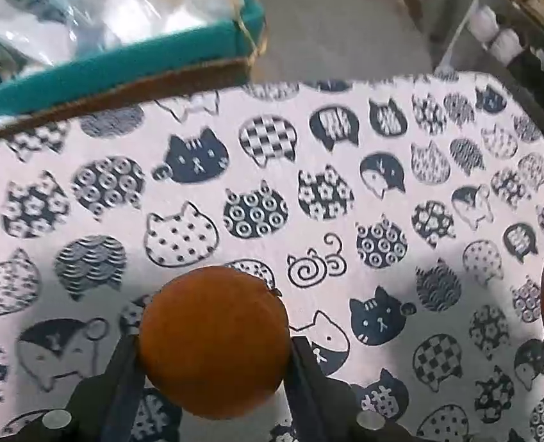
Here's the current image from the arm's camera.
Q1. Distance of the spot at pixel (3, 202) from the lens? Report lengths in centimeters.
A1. Approximately 18.7 cm.

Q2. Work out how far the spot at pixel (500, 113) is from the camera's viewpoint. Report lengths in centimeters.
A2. Around 34.1 cm.

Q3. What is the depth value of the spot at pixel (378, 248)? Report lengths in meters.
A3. It's about 0.252 m away.

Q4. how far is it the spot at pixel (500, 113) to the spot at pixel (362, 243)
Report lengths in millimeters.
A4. approx 233 mm

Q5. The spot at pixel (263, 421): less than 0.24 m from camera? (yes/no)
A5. yes

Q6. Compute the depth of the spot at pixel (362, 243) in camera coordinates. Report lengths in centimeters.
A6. It's about 25.1 cm away.

